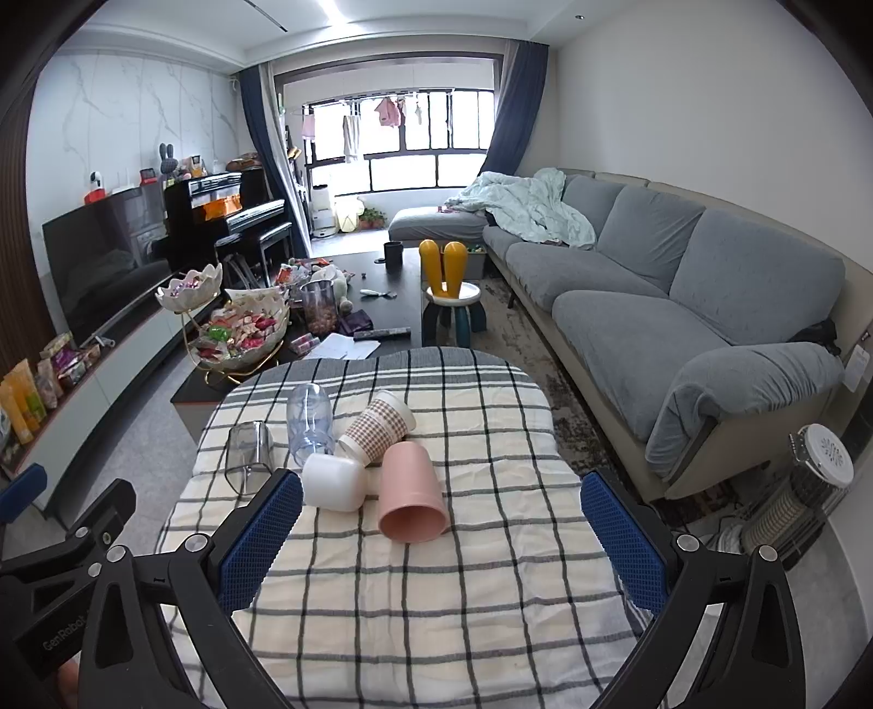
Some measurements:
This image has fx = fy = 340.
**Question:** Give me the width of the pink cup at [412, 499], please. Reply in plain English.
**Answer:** 6.8cm or so.

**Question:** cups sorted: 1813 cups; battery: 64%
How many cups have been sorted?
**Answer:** 1813 cups have been sorted.

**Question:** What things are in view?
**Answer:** Cups, sofa, stool, TV, piano, curtains, candy bowls

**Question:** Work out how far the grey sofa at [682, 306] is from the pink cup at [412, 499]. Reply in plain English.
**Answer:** Just about 133.5cm.

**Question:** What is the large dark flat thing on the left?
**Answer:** A television

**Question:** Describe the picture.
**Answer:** A living room with several cups lying on a checked cloth in front of a gripper, with a grey sofa and a bright window beyond.

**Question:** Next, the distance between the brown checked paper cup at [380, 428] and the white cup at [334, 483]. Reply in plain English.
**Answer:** ~9.9cm

